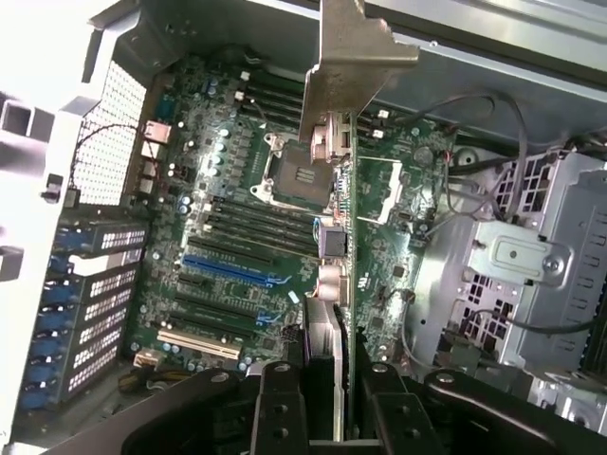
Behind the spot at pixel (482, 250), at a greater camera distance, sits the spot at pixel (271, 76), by 2.5 inches.
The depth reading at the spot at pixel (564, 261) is 12.7 inches.
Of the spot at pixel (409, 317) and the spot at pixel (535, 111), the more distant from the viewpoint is the spot at pixel (409, 317).
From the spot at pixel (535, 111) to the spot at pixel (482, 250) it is 4.8 inches.
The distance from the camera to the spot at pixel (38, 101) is 15.6 inches.
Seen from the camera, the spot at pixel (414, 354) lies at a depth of 16.0 inches.
